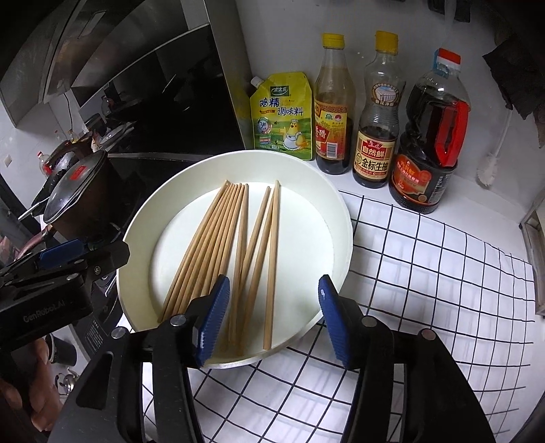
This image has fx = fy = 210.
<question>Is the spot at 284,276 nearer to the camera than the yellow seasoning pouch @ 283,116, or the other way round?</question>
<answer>The spot at 284,276.</answer>
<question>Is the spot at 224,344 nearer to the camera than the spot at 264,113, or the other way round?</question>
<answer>The spot at 224,344.</answer>
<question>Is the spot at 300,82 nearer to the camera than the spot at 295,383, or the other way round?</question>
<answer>The spot at 295,383.</answer>
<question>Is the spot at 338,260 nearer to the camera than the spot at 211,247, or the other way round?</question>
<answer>The spot at 338,260.</answer>
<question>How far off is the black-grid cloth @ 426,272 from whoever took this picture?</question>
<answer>23.0 cm.</answer>
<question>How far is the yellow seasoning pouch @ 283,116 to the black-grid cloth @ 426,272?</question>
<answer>36.0 cm.</answer>
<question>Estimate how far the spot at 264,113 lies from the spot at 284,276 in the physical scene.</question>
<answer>30.9 cm.</answer>
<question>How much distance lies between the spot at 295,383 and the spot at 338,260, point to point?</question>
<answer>14.7 cm.</answer>
